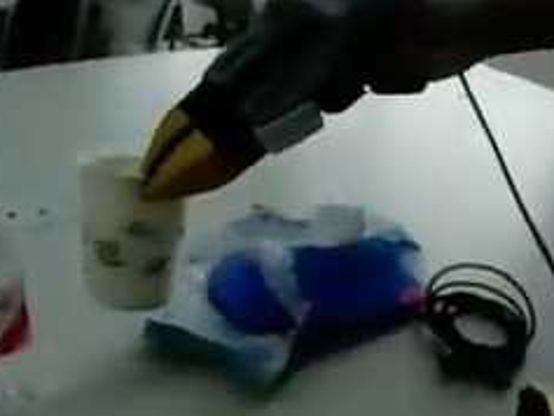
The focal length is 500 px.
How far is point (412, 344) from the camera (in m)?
0.356
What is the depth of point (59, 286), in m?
0.384
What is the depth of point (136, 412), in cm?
28.3
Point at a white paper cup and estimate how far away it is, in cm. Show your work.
Position in the image: (125, 239)
Edges: (82, 233), (181, 233)
Span in pixels = 181 − 82 = 99 px
Actual span ≈ 5.9 cm
Distance from the camera = focal length × actual span ÷ span in pixels = 500 × 5.9 ÷ 99 = 29.8 cm
